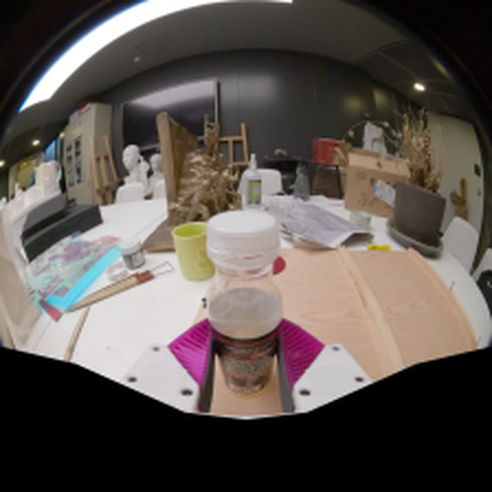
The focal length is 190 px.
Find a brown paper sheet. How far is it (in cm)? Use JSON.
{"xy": [385, 297], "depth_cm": 28.6}
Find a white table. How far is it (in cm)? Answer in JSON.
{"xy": [132, 308], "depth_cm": 28.8}
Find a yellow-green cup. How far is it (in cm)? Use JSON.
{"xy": [196, 251], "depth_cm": 33.9}
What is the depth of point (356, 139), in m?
2.010
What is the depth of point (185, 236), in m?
0.386
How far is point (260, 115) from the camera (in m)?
1.995
